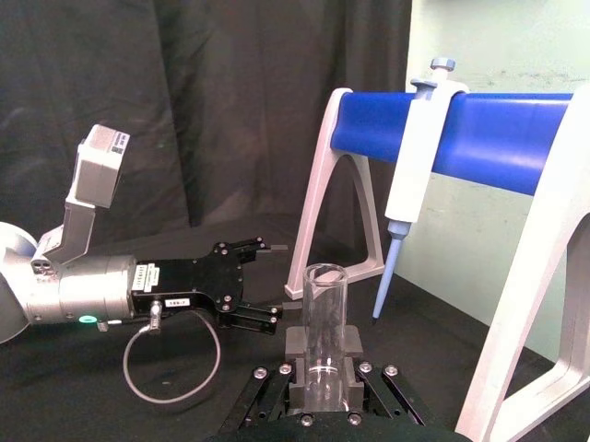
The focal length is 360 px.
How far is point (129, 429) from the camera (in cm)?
32.0
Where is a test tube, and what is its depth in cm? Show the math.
Location: (323, 290)
Edges: (306, 337), (343, 337)
Apparent size = 343 - 306 = 37 px
True size ~ 1.5 cm
Distance from the camera = focal length * true size / apparent size = 360 * 1.5 / 37 = 14.6 cm
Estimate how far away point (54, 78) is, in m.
0.589
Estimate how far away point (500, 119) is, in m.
0.270
